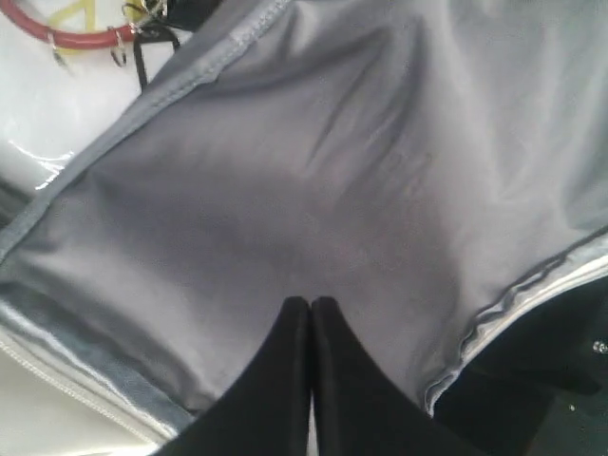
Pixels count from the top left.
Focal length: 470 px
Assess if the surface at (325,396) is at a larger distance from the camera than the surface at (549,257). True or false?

false

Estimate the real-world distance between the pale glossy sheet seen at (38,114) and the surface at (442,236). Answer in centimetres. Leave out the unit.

22.2

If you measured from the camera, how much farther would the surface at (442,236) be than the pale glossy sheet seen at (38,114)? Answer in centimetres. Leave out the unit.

5.6

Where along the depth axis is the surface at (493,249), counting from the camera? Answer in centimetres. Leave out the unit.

28.6

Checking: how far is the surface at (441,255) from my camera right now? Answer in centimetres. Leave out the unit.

27.9

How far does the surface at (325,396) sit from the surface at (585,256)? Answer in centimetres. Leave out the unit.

26.4

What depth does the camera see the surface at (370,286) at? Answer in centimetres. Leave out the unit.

26.5

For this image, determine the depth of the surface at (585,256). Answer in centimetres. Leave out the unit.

28.1

